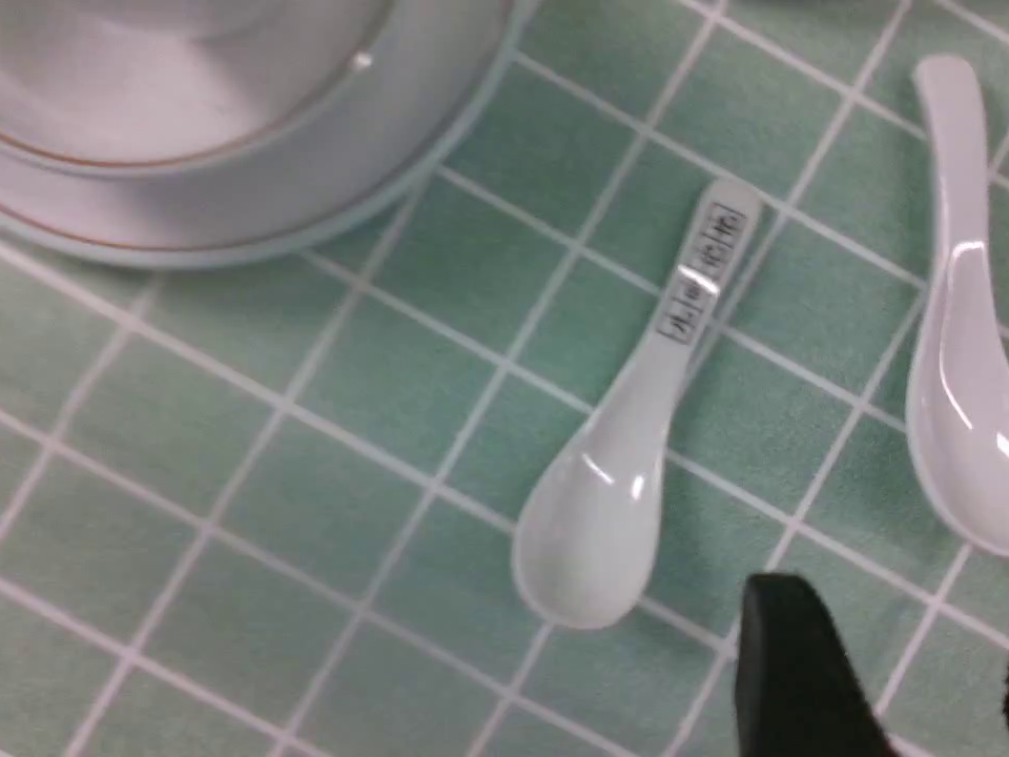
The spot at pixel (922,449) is 1.7 centimetres above the table.
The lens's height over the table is 27.2 centimetres.
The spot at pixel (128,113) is 1.6 centimetres above the table.
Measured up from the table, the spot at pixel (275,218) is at 2.0 centimetres.
